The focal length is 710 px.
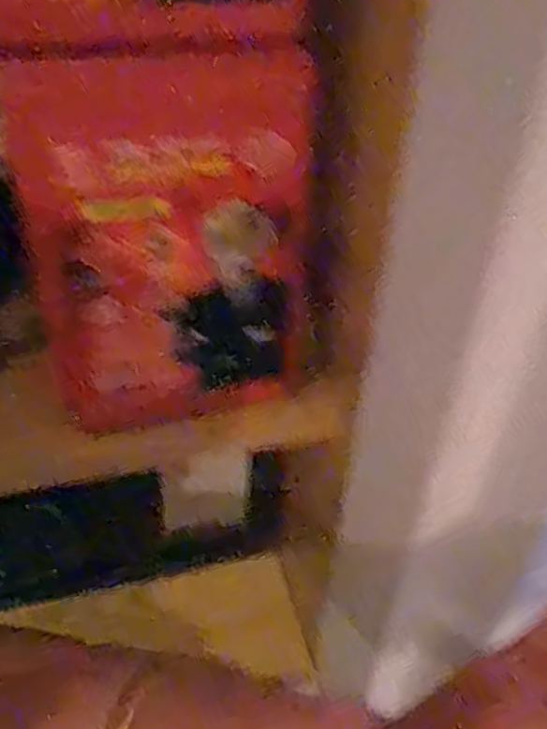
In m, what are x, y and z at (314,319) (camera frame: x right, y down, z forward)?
(0.022, -0.025, 0.391)

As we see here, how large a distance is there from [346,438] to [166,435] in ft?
0.36

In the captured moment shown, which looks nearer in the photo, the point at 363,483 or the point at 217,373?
the point at 217,373

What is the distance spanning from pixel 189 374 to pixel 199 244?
0.270ft

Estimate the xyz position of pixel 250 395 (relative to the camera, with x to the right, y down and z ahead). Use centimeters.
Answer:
(-1.3, 1.8, 40.9)

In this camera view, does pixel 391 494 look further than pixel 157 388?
Yes

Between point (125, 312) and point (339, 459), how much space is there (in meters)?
0.16

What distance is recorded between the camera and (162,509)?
439 millimetres

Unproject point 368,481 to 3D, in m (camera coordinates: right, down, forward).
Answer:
(0.060, 0.074, 0.450)

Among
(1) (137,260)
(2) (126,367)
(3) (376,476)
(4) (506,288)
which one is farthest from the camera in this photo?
(3) (376,476)

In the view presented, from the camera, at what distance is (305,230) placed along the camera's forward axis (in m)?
0.36

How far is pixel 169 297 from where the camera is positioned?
364 millimetres

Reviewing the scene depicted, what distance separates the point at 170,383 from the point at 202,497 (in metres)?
0.08

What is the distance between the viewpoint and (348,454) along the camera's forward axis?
17.37 inches

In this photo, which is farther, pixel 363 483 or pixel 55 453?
pixel 363 483

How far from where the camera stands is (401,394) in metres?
0.43

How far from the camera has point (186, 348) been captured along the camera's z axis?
38.5 cm

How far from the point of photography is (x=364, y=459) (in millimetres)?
444

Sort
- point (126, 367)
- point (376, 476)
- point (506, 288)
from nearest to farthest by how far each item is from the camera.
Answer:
point (506, 288) < point (126, 367) < point (376, 476)

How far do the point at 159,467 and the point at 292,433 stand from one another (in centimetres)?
8.1

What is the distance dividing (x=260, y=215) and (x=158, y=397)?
0.400 ft

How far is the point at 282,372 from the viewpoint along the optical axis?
0.41m

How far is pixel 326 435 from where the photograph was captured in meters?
0.43
